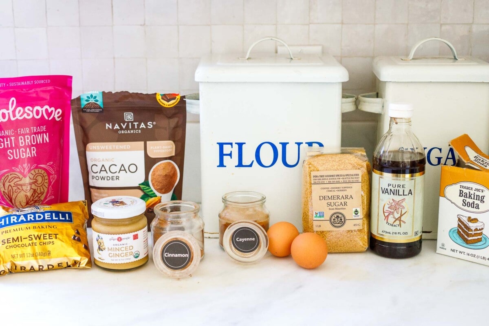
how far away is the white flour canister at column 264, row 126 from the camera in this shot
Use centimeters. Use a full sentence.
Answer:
The white flour canister at column 264, row 126 sits about 111.3 centimetres away.
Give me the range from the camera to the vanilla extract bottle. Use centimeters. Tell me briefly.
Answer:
About 105.1 centimetres.
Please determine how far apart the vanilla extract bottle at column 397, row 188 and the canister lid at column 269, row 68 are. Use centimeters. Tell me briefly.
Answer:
It's about 24.3 centimetres.
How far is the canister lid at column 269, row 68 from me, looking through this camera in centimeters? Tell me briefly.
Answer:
Looks like 109.5 centimetres.
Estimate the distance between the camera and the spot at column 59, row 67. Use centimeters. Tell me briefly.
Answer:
Around 127.4 centimetres.
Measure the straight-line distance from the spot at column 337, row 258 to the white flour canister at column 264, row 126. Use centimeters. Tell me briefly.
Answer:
That's roughly 21.2 centimetres.
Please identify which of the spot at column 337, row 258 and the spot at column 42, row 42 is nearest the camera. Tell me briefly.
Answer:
It's the spot at column 337, row 258.
